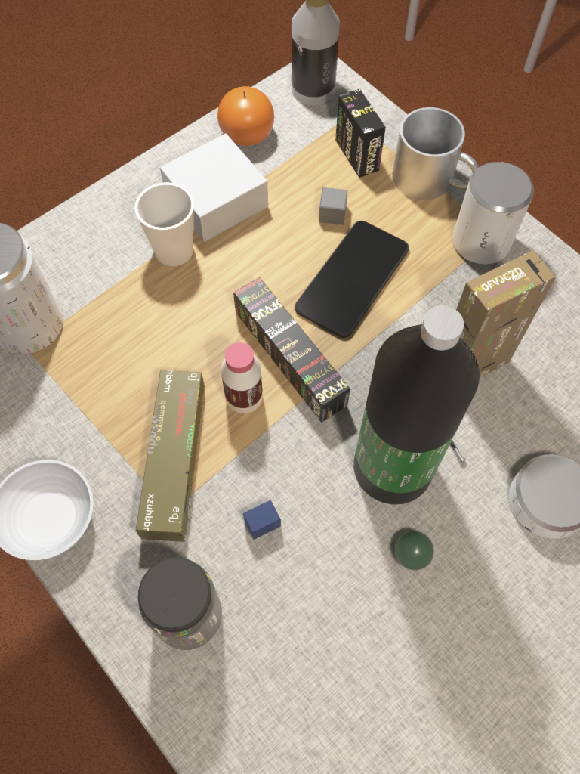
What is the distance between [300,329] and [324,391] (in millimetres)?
81

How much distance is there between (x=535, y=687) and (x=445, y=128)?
67.1 cm

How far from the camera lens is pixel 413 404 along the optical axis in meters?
0.633

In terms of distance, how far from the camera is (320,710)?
29.80 inches

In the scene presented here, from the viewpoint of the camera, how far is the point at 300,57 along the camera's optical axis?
103.3 centimetres

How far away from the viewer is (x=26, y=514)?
837 millimetres

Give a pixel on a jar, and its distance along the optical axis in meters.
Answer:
(180,603), 0.690 meters

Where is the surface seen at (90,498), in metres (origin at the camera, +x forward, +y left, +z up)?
(0.814, 0.208, -0.116)

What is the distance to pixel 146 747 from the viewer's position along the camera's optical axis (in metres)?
1.566

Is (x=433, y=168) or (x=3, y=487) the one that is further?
(x=433, y=168)

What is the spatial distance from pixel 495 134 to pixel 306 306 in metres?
1.581

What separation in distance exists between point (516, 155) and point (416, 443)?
179.1 centimetres

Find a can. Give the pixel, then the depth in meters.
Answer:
(547, 496), 0.815 meters

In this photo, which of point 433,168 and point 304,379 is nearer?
point 304,379

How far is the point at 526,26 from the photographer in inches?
97.26

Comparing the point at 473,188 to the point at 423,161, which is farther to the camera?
the point at 423,161

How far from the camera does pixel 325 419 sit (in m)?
0.887

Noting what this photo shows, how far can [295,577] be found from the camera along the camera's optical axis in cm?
81.3

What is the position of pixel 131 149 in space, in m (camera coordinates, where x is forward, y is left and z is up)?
(2.246, 0.454, 0.681)
